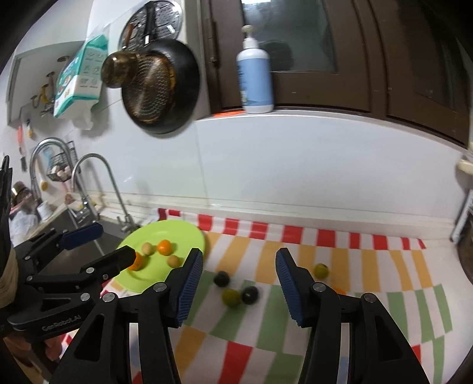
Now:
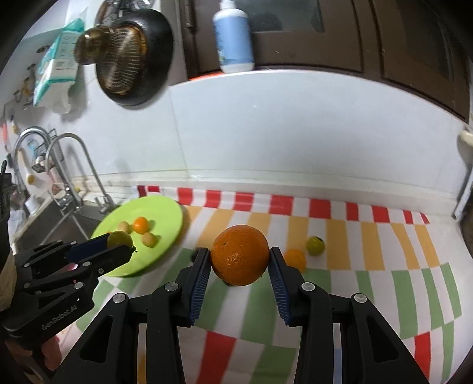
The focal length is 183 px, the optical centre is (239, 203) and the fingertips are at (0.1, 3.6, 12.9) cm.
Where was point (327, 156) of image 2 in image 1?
[335, 192]
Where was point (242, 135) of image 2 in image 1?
[261, 172]
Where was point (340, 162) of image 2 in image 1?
[346, 197]
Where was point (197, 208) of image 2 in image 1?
[216, 235]
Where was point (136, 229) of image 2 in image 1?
[161, 250]
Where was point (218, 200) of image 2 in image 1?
[235, 228]
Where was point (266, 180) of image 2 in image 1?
[280, 212]
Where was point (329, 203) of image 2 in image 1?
[334, 233]
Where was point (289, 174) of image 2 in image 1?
[300, 207]
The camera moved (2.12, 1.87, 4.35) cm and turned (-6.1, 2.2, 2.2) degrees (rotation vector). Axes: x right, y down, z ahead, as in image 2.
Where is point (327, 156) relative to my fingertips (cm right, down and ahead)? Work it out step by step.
Match in image 1: (335, 192)
Lens distortion: too large to triangulate
Estimated depth ~ 29.2 cm
Right of the camera ~ 15.9 cm
Down from the camera ~ -8.4 cm
Offset = (right, down, depth) - fingertips = (15.9, -8.4, 29.2) - (0.1, 3.6, 12.9) = (15.8, -12.0, 16.3) cm
Between the fingers? no
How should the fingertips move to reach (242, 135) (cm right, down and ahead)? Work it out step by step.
Match in image 1: (261, 172)
Lens distortion: too large to triangulate
Estimated depth ~ 31.1 cm
Right of the camera ~ 0.6 cm
Down from the camera ~ -12.1 cm
Offset = (right, down, depth) - fingertips = (0.6, -12.1, 31.1) - (0.1, 3.6, 12.9) = (0.5, -15.7, 18.2) cm
Between the fingers? no
